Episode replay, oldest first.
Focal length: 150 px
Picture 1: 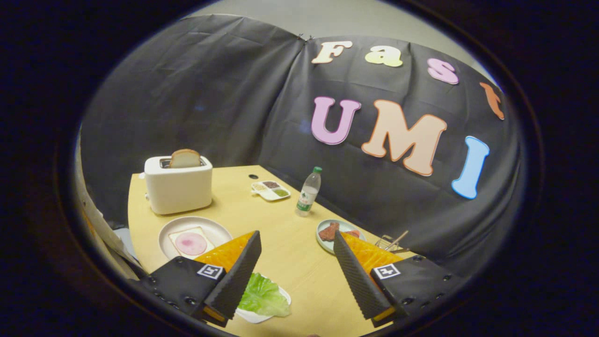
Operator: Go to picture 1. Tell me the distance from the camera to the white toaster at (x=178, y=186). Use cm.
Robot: 32.6
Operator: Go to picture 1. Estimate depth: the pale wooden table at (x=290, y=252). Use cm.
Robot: 40.7
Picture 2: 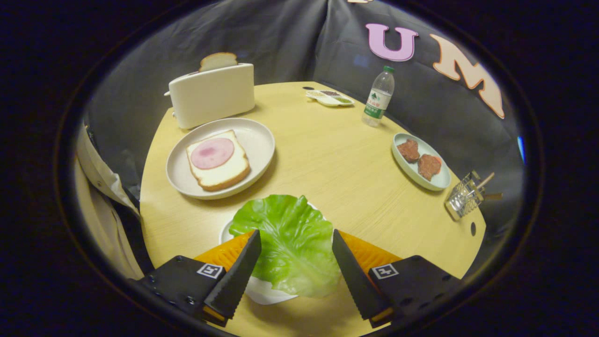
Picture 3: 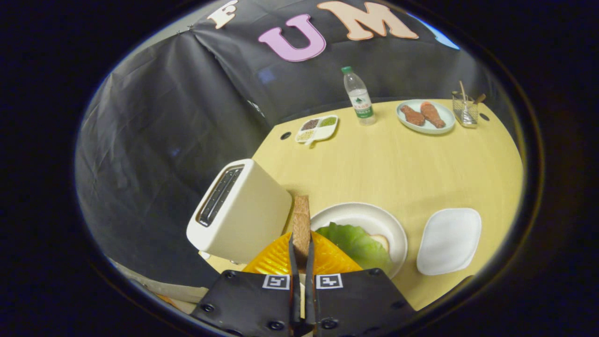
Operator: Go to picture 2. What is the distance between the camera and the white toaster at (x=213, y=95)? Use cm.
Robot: 27.3
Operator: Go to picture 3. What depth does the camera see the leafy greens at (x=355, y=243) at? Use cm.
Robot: 21.5
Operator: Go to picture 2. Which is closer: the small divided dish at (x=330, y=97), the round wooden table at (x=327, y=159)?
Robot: round wooden table
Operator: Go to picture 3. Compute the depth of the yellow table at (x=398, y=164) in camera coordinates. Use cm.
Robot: 32.3
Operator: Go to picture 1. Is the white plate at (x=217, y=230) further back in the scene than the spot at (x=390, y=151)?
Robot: no
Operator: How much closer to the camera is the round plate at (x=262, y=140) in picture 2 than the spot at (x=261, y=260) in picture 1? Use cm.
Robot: 5.5
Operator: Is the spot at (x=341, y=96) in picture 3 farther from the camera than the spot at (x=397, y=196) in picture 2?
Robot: yes
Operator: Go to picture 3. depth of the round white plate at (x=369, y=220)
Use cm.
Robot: 25.3
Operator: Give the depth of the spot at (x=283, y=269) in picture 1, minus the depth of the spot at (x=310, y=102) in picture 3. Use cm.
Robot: -38.5
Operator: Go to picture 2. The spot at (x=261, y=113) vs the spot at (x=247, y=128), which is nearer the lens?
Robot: spot at (x=247, y=128)
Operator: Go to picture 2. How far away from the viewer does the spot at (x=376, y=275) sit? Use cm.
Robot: 6.1
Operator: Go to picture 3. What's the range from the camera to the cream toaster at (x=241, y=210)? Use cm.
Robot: 23.1
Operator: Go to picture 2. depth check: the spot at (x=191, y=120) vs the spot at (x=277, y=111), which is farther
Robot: spot at (x=277, y=111)
